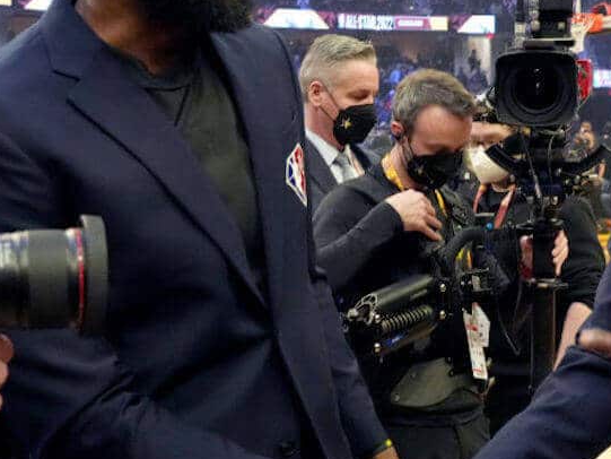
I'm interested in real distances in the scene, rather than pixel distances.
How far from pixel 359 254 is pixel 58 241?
1647mm

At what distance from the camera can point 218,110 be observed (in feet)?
5.52

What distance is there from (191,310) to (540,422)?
66 centimetres

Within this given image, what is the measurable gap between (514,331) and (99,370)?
6.25ft

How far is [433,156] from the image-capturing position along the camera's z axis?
9.18ft

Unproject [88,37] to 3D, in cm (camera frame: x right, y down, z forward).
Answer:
(-34, -31, 159)

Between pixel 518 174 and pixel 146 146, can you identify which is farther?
pixel 518 174

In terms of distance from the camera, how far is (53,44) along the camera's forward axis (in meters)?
1.57

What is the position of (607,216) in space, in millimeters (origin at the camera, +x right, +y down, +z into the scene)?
(3912, -162, 12278)

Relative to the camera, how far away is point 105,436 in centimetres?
141

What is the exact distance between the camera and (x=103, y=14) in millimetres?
1658

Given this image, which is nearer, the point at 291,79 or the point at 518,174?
the point at 291,79

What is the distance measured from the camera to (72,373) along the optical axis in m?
1.42

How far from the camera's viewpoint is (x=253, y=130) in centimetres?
165

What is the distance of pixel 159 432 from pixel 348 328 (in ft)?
3.15

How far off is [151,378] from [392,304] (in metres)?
1.01

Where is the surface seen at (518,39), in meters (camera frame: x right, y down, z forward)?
(0.58, -0.52, 2.59)

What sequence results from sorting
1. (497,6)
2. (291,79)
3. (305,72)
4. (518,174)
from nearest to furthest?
(291,79) → (518,174) → (305,72) → (497,6)

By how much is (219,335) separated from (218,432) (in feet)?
0.48

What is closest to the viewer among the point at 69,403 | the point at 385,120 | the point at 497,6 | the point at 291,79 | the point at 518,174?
the point at 69,403

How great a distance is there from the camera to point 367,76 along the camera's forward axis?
3.39 m

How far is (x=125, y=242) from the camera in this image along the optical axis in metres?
1.46

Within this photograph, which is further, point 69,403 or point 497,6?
point 497,6
